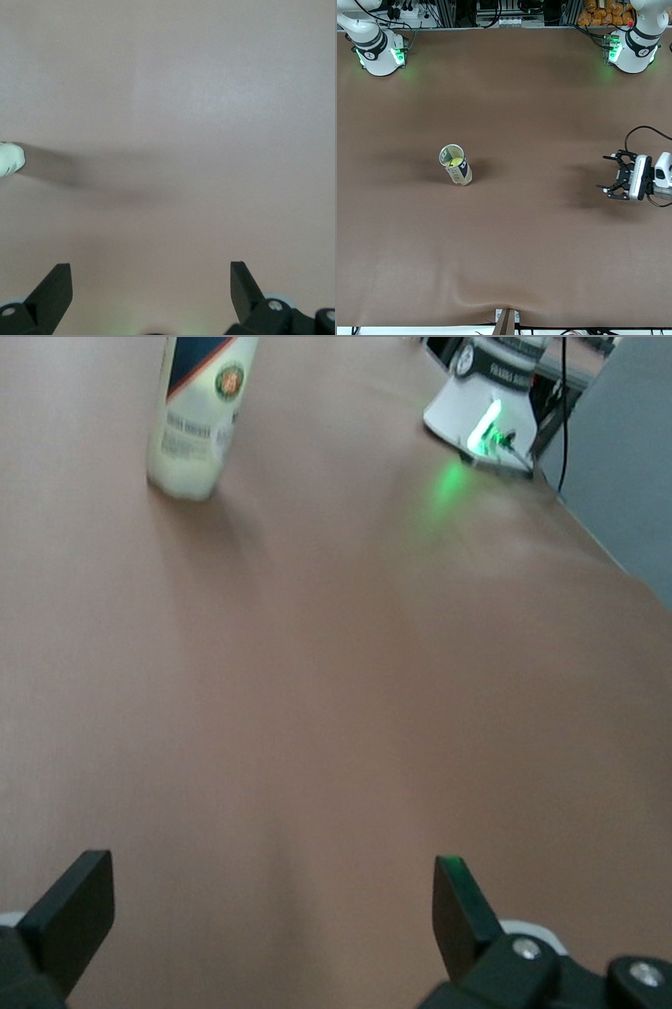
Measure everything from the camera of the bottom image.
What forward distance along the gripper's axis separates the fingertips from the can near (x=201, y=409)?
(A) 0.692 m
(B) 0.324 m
B
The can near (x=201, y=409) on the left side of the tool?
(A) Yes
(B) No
A
